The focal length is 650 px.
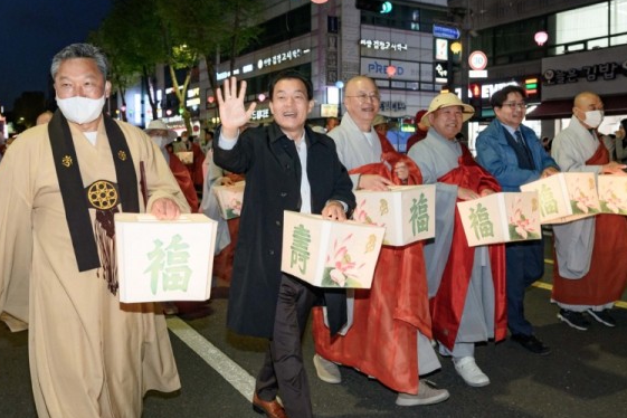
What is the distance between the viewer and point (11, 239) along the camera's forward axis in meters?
2.78

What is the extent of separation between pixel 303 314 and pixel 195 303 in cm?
330

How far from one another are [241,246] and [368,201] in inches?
30.4

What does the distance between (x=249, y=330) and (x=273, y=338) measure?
0.46ft

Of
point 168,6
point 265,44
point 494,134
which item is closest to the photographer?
point 494,134

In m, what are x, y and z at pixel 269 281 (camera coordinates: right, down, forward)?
(-0.23, 0.38, 3.37)

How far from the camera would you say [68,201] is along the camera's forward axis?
272 cm

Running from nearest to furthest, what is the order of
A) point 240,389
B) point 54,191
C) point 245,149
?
point 54,191 < point 245,149 < point 240,389

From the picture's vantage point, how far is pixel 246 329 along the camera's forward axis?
133 inches

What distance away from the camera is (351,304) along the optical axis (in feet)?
13.7

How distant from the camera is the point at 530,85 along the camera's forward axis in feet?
80.0

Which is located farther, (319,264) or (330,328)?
(330,328)

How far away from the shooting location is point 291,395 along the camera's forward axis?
131 inches

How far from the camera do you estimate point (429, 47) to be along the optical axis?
38128 mm

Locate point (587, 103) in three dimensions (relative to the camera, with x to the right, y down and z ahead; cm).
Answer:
(239, -92, 566)

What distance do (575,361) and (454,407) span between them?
51.5 inches

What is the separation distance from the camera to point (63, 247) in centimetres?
278

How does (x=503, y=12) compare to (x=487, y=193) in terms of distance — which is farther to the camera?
(x=503, y=12)

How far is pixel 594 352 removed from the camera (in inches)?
195

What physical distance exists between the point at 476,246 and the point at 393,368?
115 cm

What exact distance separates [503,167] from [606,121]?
744 inches

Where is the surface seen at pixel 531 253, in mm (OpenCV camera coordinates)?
(1729, 350, 5139)
